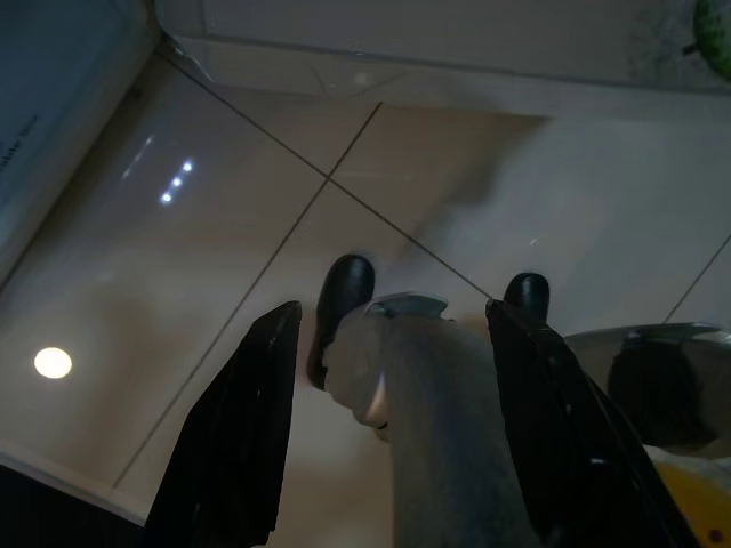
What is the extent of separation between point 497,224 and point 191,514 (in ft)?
2.012

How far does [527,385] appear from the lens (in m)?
0.089

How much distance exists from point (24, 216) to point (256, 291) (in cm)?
26.7

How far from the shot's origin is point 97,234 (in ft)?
1.824

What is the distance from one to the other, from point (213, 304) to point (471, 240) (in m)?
0.350

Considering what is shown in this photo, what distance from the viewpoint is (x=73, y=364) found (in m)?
0.565

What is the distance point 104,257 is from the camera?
560 millimetres

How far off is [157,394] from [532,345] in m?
0.594

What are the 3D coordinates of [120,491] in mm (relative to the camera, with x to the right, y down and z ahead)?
(-310, 281, 586)

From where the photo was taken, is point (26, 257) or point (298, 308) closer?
point (298, 308)

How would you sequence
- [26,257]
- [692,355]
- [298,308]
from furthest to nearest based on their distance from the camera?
[26,257] > [692,355] > [298,308]

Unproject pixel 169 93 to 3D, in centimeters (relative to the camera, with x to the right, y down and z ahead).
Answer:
(-22.9, -21.3, 54.5)

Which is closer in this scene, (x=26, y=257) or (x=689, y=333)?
(x=689, y=333)

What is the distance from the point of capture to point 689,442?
1.015ft

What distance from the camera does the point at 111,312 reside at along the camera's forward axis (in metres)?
0.567

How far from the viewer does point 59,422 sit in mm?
567

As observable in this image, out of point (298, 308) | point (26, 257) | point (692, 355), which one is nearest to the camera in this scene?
point (298, 308)

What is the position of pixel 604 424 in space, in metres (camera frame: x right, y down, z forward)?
(0.039, 0.025, 0.074)

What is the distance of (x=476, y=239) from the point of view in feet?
2.070

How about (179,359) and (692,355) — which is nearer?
(692,355)

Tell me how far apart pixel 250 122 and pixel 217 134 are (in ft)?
0.139

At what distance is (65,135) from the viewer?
385 millimetres

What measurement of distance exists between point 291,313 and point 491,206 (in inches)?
22.18
